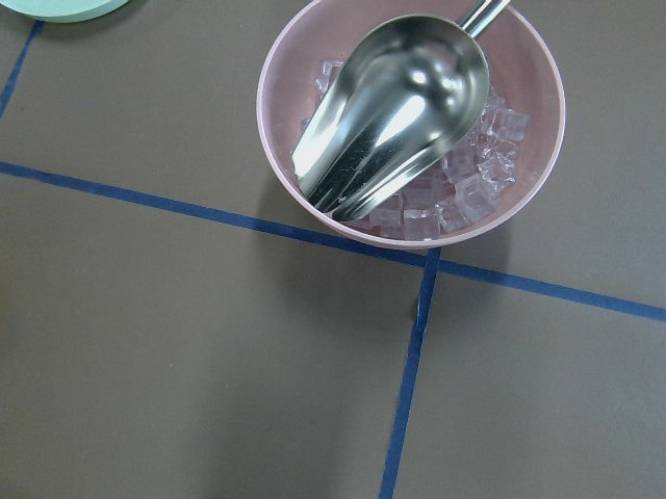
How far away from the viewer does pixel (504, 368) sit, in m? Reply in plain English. Relative to the camera, pixel (504, 368) sits at a depth of 0.362 m.
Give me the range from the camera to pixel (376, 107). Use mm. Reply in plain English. In camera coordinates, pixel (376, 107) has a depth of 329 mm.
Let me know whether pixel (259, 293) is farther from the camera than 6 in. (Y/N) Y
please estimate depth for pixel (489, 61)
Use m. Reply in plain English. The z-distance from the camera to pixel (489, 61) is 0.359 m.
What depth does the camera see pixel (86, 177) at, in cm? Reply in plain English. Measured from the camera, pixel (86, 177) is 40.9 cm away.
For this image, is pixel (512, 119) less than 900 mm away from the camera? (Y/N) Y
